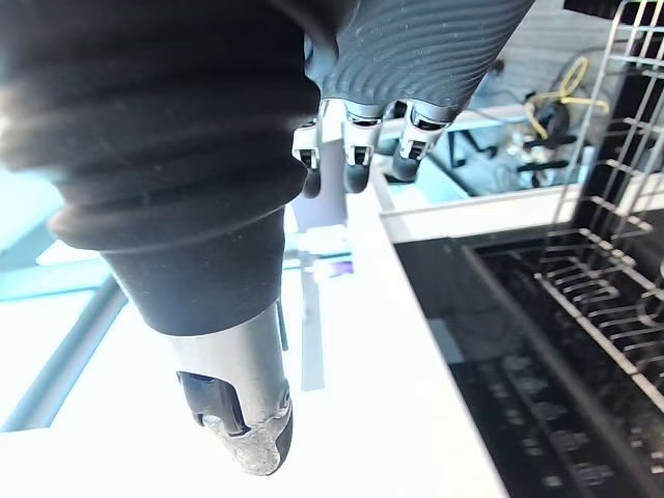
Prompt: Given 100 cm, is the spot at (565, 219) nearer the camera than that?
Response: yes

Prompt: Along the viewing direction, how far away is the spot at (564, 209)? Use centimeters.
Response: 50.4 cm

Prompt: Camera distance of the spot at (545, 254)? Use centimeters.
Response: 44.3 cm

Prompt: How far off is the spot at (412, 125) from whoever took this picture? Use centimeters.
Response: 13.8 cm

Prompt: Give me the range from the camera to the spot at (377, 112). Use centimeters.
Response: 14.3 cm

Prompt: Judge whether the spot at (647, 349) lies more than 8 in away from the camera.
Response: yes

